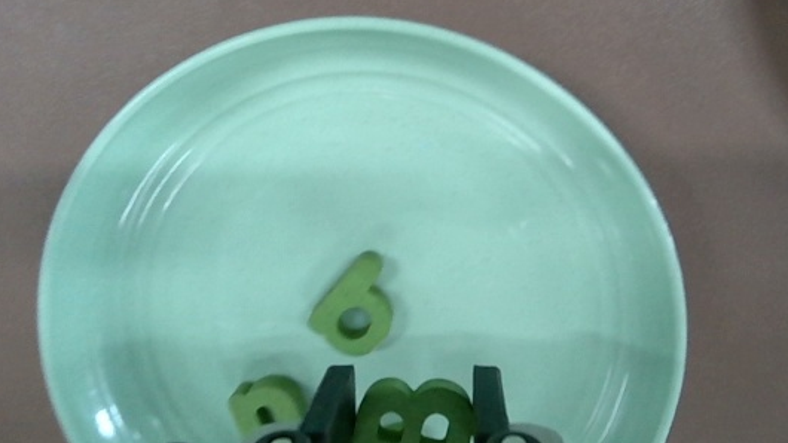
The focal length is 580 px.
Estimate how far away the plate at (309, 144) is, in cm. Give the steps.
Actual size: about 18.3 cm
Edges: (45, 254), (667, 231)
Size in the image = sqrt((667 - 45)^2 + (254 - 231)^2) = 622 px
Depth = focal length * actual size / size in the image = 580 * 18.3 / 622 = 17.1 cm
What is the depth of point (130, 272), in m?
0.190
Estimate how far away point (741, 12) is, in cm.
18.0
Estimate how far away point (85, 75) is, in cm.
18.8
